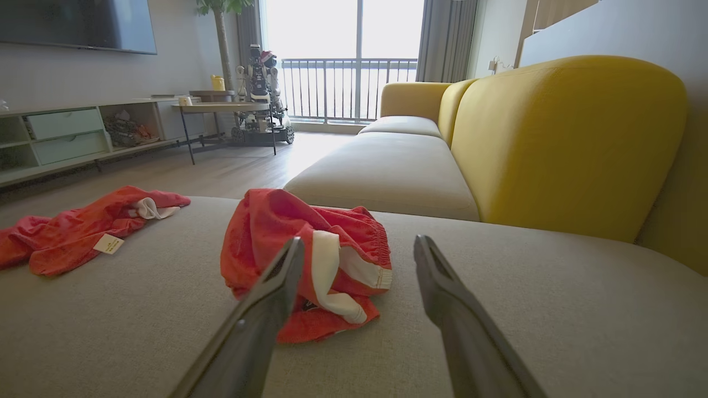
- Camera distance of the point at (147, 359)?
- 248 mm or so.
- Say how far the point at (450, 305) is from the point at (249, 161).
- roughly 2633 mm
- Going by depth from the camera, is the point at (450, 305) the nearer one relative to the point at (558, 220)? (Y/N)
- Y
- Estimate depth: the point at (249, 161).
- The camera is 2456 mm from the point at (249, 161).
